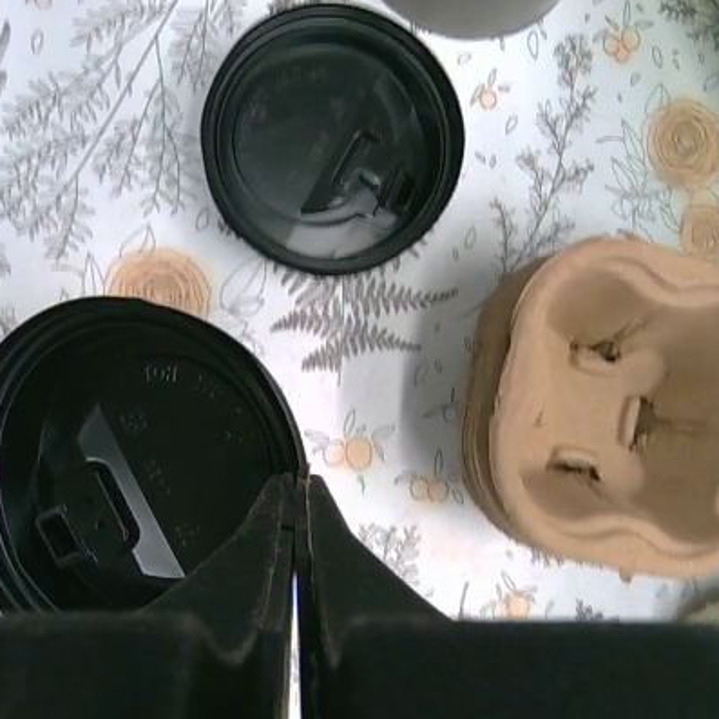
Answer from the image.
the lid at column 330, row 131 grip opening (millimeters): 92
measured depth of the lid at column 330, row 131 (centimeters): 25.6
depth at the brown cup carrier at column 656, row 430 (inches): 10.5
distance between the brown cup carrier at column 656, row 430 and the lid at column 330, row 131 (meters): 0.164
